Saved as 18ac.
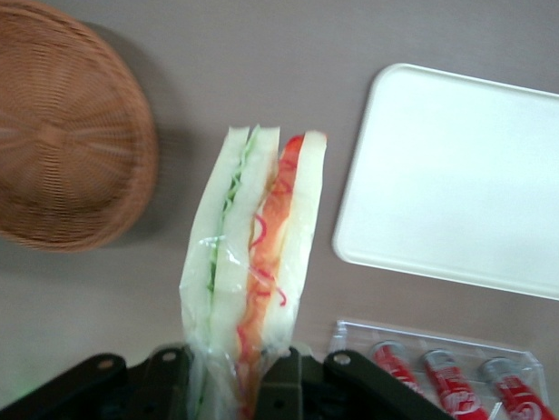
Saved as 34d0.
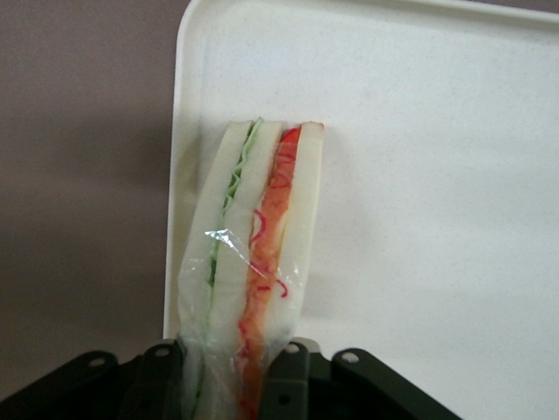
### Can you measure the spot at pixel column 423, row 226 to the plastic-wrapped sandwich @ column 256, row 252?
Approximately 11.3 centimeters.

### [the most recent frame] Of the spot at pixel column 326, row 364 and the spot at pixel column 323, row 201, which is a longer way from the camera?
My answer is the spot at pixel column 323, row 201.

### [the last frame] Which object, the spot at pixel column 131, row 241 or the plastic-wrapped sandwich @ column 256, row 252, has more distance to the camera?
The spot at pixel column 131, row 241 is the farther one.

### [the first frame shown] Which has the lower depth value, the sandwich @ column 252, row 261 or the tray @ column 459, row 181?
Pretty sure it's the sandwich.

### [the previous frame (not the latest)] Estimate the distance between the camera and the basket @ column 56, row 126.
I'd say 44.9 centimeters.

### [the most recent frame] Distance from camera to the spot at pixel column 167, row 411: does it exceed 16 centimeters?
No

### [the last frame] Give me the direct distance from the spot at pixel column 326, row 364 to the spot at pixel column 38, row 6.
It's about 21.0 centimeters.

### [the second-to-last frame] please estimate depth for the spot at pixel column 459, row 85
Its depth is about 42.3 centimeters.

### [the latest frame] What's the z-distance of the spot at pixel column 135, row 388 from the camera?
Around 9.1 centimeters.

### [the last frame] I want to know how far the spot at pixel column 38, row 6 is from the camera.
Maybe 17.4 centimeters.

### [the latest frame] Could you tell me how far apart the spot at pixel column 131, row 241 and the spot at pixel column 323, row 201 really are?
Approximately 11.4 centimeters.

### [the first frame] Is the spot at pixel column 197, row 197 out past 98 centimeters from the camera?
No

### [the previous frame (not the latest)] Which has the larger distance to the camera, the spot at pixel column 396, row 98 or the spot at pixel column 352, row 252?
the spot at pixel column 352, row 252

